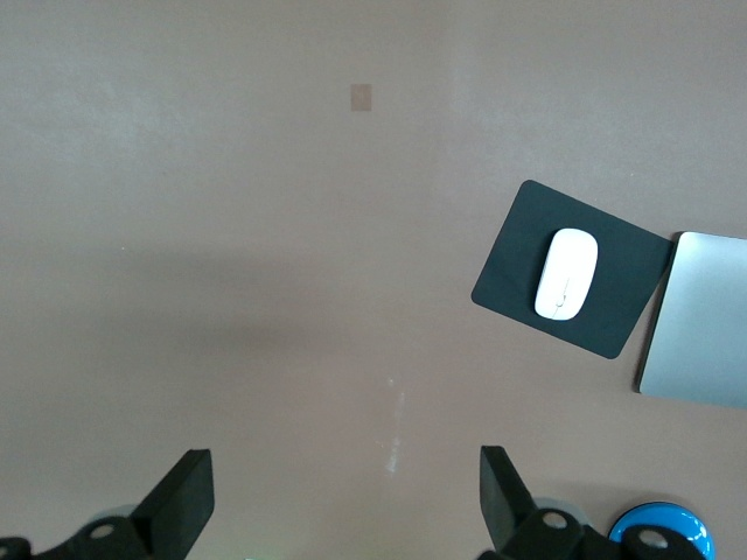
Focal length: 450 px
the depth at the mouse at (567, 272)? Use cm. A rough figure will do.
53 cm
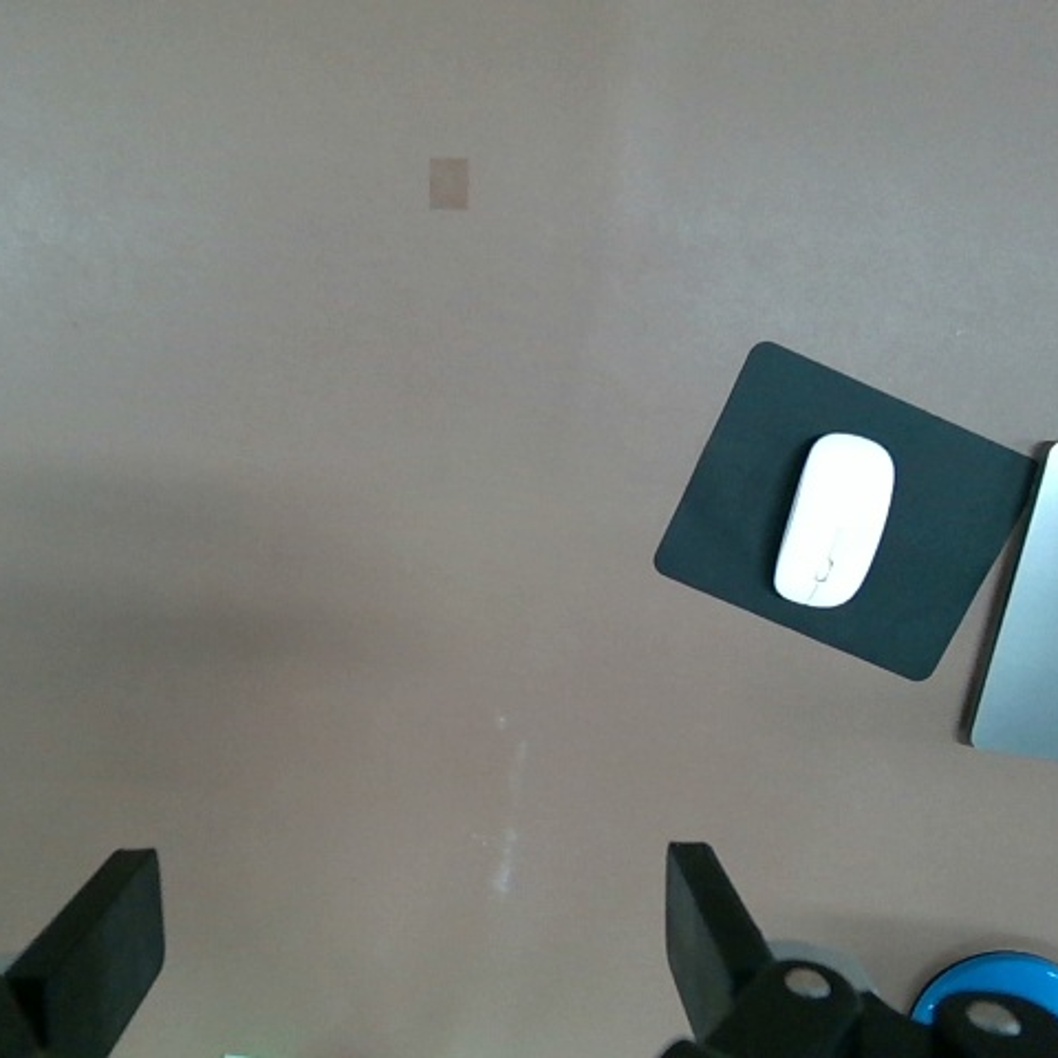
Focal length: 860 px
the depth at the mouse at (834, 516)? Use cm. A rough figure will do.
53 cm
